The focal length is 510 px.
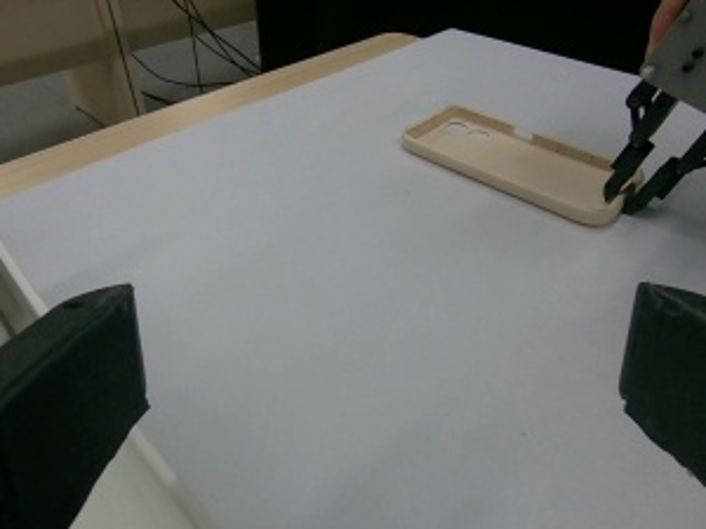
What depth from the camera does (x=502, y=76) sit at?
527 millimetres

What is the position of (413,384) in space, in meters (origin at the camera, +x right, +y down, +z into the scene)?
(0.028, 0.057, 0.243)

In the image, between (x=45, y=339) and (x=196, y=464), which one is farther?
(x=196, y=464)

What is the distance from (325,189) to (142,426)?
0.208 meters

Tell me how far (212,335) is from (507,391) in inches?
5.85

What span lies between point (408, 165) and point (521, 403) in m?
0.217

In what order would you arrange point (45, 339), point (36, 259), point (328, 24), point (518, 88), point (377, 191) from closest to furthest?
1. point (45, 339)
2. point (36, 259)
3. point (377, 191)
4. point (518, 88)
5. point (328, 24)

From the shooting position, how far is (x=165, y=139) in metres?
0.422

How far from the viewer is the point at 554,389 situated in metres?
0.243

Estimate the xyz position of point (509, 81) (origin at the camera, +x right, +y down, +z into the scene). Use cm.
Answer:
(15.7, -18.5, 51.6)

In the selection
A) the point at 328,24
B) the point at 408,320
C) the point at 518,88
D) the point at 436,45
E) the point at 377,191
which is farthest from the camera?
the point at 328,24

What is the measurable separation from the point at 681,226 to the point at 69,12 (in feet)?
5.267

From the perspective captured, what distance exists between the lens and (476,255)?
0.318m

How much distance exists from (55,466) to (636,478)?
0.727 ft

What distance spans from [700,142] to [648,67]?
7.6cm

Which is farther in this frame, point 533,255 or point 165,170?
point 165,170

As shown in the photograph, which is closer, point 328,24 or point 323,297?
point 323,297

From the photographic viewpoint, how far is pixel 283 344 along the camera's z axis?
0.260 m

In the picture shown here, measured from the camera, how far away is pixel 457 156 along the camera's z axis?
0.406 meters

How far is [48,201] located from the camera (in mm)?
353

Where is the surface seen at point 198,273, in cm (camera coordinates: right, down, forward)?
(-9.1, 0.6, 29.9)

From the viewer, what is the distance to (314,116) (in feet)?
1.506

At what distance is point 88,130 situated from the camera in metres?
1.861
